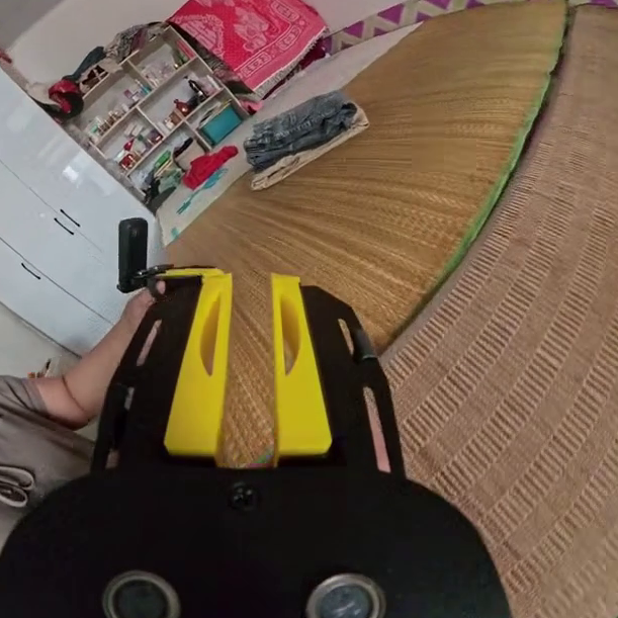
(1) Depth of the spot at (239, 110) from the viewer?
Solution: 8.6 feet
(2) the depth at the spot at (405, 349)?
Solution: 1.3 feet
(3) ok so the spot at (477, 327) and the spot at (391, 91), which one is further away from the camera in this shot
Solution: the spot at (391, 91)
(4) what depth is the spot at (121, 198) at
Solution: 7.0 feet
(5) i need the depth for the spot at (31, 346)
Solution: 6.4 feet
